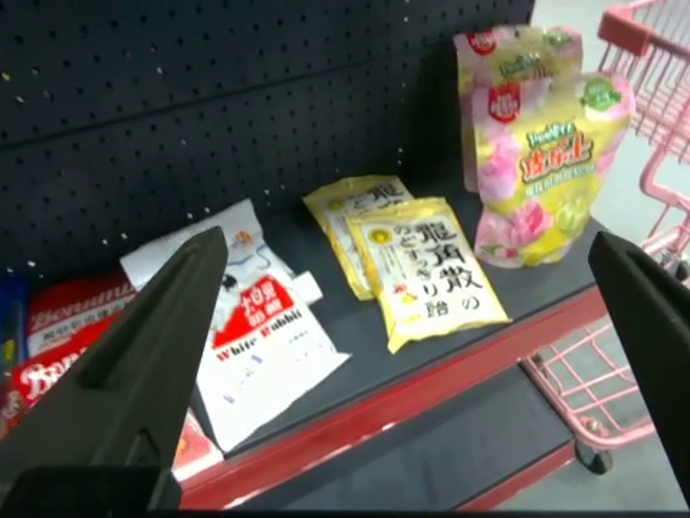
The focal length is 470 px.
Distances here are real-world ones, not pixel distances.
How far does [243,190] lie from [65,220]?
7.61 inches

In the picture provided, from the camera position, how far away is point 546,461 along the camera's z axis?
0.795 m

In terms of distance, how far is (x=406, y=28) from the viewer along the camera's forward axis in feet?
1.770

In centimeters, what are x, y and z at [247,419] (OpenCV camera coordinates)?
(-8.6, 14.3, 42.6)

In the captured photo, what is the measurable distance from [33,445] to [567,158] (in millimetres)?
510

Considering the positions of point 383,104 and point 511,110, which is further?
point 383,104

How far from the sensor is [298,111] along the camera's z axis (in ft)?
1.832

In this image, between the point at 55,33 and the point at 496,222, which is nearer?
the point at 55,33

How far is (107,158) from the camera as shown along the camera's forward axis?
505 mm

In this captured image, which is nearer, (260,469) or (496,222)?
(260,469)

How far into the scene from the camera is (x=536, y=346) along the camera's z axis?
0.514 metres

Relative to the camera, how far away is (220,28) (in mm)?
467

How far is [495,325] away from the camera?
0.491 m

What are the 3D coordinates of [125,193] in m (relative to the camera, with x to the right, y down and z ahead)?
(-0.240, -0.071, 0.537)

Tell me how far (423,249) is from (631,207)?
4.006 feet

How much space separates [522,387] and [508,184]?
1.726ft

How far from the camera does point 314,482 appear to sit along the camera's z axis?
764 mm

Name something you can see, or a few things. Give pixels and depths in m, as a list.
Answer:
- white bag (255, 338): 0.452 m
- green pouch (549, 180): 0.489 m
